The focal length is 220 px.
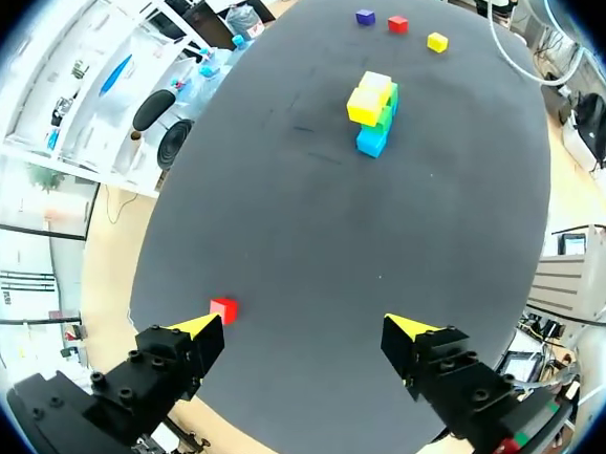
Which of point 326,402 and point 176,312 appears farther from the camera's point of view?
point 176,312

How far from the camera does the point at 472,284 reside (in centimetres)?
21.5

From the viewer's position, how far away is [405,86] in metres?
0.28

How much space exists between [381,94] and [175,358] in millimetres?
269

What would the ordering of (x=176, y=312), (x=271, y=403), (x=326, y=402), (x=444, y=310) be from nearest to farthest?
(x=444, y=310), (x=326, y=402), (x=271, y=403), (x=176, y=312)

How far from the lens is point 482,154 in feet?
0.75

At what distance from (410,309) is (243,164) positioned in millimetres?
324

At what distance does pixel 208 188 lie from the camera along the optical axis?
0.35 m

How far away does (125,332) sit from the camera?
1.47 m

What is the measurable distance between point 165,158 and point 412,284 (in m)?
1.24

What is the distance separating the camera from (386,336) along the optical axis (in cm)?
10.2

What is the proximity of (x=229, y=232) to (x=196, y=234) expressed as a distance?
71mm

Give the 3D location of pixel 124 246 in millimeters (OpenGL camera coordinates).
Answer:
(-1685, -166, -1573)

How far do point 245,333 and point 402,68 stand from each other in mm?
510

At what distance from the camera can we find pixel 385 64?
293mm

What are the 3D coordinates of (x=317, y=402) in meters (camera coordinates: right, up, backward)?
(0.021, -0.257, -0.249)

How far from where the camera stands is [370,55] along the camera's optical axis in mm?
304

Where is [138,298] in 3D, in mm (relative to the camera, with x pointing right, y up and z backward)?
(-377, -159, -384)

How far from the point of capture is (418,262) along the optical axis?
243 millimetres

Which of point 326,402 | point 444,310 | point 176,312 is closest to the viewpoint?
point 444,310

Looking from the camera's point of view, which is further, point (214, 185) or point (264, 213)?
point (214, 185)

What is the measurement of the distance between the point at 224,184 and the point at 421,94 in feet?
1.17

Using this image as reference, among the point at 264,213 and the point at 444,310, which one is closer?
the point at 444,310
